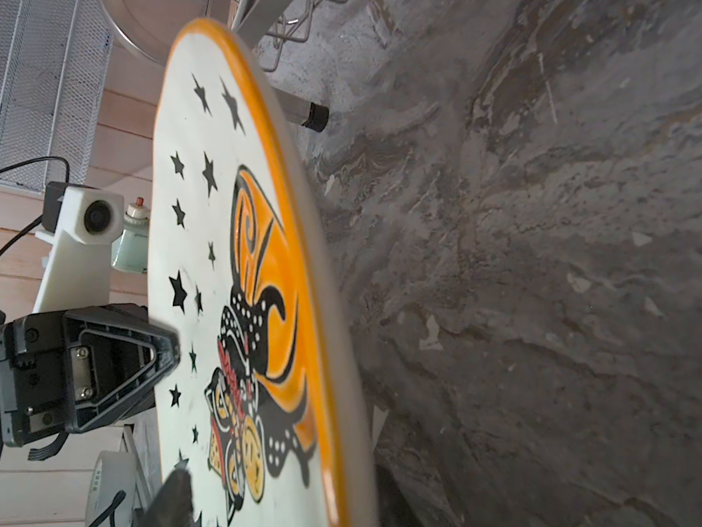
How far off is the point at <354, 489> from whoever took this picture?

The camera is 0.063 m from the point at <354, 489>.

Tell me: the point at <229, 505> or the point at <455, 494>, which is nearer the camera?

The point at <229, 505>, it seems.

What depth does the camera see the point at <322, 83> at?

It's about 0.300 m away.

